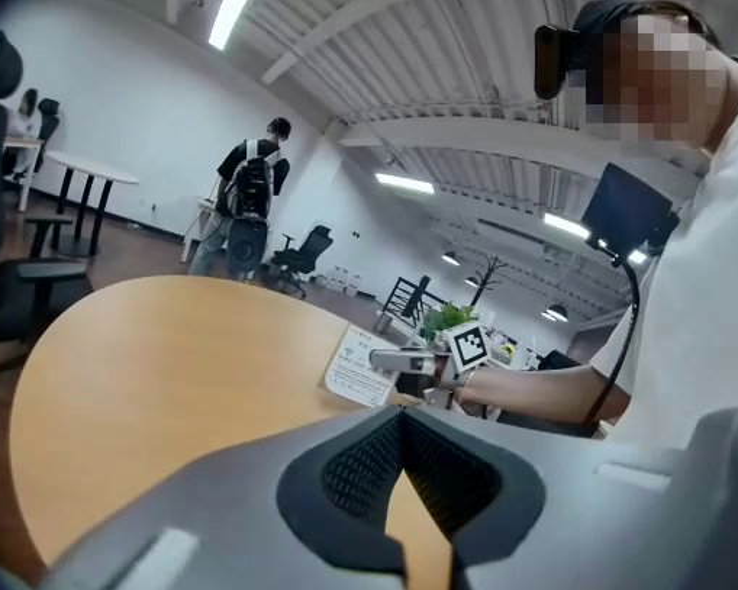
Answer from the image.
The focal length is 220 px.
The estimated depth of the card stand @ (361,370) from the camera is 0.36 metres.
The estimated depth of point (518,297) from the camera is 4.22 metres.
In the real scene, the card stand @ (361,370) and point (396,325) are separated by 3.91 metres, point to point.
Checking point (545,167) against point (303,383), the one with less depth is point (303,383).
